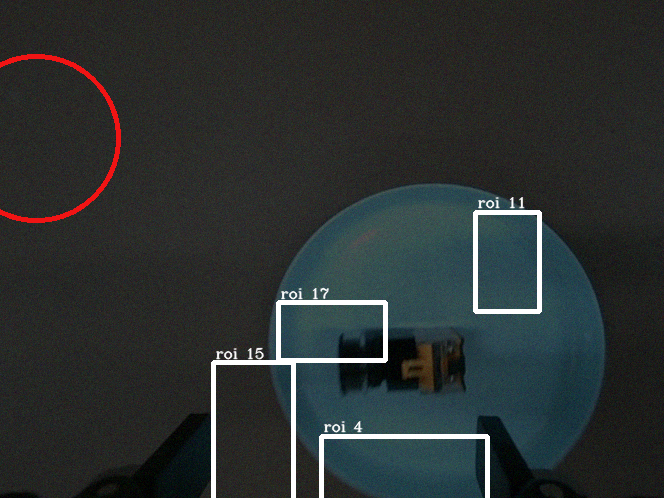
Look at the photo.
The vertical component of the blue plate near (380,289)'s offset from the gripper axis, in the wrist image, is 4 centimetres up.
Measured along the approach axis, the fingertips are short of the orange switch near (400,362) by 6 centimetres.
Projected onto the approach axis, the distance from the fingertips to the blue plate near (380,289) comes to 10 centimetres.
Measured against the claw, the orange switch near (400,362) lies right.
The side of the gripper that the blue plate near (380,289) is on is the right.
